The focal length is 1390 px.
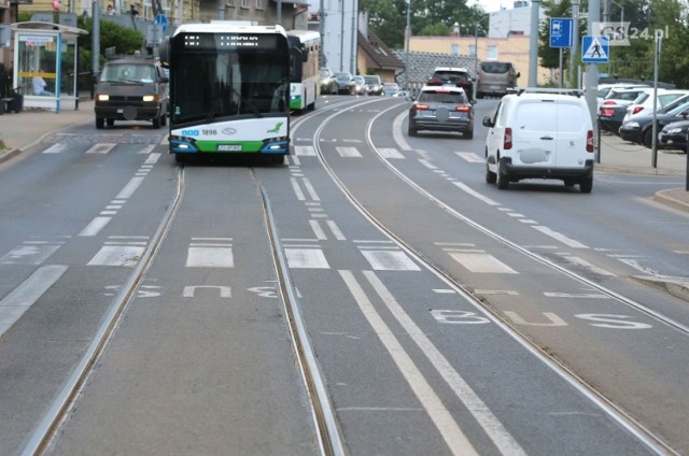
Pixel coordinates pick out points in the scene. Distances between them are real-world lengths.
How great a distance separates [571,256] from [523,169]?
33.0 feet

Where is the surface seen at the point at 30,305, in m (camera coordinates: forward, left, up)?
(11.80, 2.66, -0.66)

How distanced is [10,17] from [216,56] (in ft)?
110

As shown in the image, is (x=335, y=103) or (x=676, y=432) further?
(x=335, y=103)

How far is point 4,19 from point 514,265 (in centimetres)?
4772

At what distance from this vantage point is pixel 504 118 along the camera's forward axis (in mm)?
27188

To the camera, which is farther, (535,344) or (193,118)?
(193,118)

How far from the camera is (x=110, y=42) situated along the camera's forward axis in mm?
64438

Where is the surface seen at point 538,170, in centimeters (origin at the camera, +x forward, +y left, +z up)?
(2666, -371, 110)

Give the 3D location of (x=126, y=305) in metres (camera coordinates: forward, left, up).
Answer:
(11.84, 1.85, -0.66)

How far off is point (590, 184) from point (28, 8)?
154 ft

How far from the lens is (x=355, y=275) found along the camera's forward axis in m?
14.1

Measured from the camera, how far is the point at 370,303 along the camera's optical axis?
12141 mm

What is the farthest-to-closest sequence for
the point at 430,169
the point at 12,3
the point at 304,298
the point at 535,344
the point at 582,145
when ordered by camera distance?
the point at 12,3 → the point at 430,169 → the point at 582,145 → the point at 304,298 → the point at 535,344

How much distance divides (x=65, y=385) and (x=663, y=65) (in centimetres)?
5162

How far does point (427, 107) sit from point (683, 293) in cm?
3008

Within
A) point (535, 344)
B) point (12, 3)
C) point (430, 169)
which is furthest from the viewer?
point (12, 3)

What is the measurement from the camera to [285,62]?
2958 centimetres

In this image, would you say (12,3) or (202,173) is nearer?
(202,173)

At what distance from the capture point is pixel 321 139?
4122 centimetres

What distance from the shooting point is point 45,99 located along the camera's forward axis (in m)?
49.9

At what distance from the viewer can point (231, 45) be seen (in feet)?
96.6

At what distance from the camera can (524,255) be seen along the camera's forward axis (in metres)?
16.7
